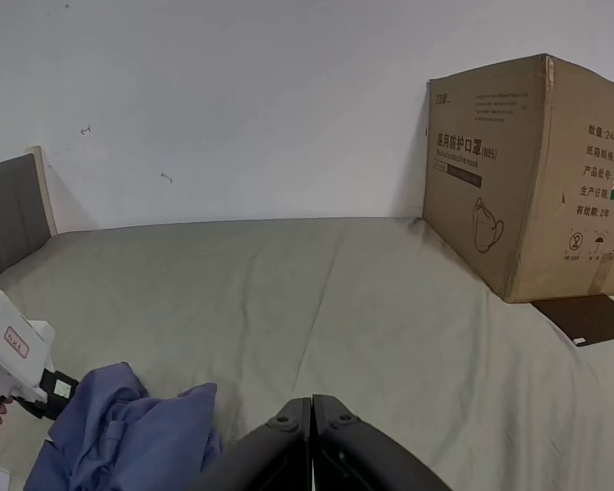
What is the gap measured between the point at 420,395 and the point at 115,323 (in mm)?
533

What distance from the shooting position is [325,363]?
439 millimetres

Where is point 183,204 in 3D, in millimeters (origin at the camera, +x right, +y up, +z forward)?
(-445, 150, 1103)

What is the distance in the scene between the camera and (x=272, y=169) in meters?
1.065

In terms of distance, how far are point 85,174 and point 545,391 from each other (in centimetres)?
147.8

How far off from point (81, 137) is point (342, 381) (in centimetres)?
124.0

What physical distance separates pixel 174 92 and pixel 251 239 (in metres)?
0.587

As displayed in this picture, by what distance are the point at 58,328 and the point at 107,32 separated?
1026 millimetres

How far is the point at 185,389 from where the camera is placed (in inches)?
15.32

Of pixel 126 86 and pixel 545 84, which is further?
pixel 126 86

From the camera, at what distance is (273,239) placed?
911 millimetres

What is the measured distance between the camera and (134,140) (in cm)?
101.3

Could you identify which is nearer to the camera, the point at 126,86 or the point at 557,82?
the point at 557,82

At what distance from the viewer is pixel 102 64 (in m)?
0.900

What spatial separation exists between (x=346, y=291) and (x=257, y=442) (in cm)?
56.5

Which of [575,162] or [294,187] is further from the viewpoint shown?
[294,187]

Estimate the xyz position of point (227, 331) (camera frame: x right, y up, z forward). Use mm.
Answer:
(-134, -142, 514)

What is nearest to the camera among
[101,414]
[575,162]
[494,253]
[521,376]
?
[101,414]

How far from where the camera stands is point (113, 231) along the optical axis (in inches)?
41.56

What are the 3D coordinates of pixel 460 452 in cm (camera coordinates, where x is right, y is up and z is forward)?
(17.1, -23.0, 28.2)

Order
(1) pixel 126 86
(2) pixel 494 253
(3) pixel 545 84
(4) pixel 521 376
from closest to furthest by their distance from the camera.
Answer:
(4) pixel 521 376
(3) pixel 545 84
(2) pixel 494 253
(1) pixel 126 86

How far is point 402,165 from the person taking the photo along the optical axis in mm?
1067

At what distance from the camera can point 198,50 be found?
2.990 feet
